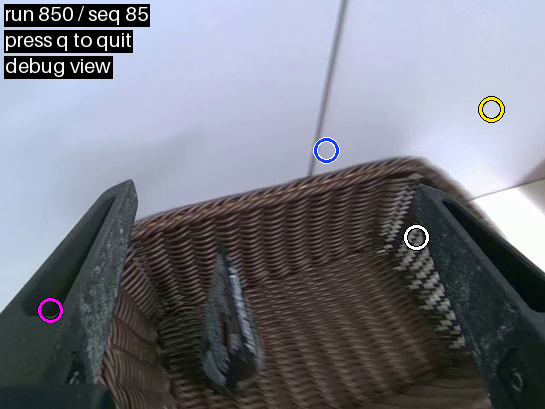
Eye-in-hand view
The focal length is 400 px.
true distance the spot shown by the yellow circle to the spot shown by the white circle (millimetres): 130
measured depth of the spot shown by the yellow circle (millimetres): 360
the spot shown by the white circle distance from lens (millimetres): 361
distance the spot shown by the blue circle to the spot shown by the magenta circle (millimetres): 264
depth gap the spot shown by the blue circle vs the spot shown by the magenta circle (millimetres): 241
